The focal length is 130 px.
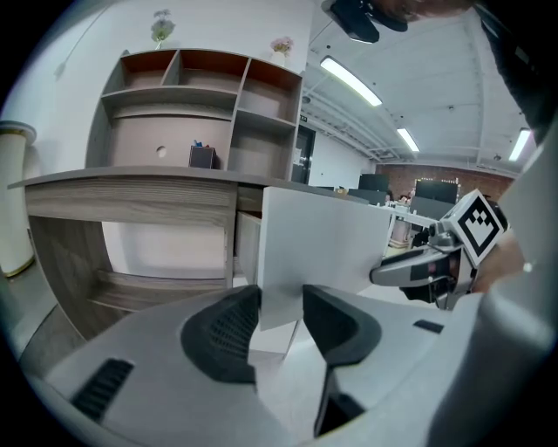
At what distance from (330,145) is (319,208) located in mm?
4049

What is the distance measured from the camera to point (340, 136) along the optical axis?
298.4cm

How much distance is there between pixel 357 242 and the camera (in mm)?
113

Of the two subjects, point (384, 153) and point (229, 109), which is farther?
point (384, 153)

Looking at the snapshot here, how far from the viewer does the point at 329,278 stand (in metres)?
0.105

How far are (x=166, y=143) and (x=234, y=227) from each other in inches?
20.43

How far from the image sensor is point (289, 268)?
0.293 ft

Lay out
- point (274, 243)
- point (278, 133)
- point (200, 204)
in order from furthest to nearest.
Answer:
point (278, 133) > point (200, 204) > point (274, 243)

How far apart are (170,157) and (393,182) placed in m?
5.204

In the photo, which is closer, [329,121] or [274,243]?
[274,243]

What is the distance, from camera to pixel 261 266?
83 mm

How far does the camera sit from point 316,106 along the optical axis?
2139mm

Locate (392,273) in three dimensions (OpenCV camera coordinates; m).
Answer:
(0.133, 0.059, 0.122)

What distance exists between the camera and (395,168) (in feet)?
10.836

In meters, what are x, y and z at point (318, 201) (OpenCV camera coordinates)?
(0.027, -0.016, 0.091)

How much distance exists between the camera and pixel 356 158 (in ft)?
11.747

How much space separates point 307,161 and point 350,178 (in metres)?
1.565

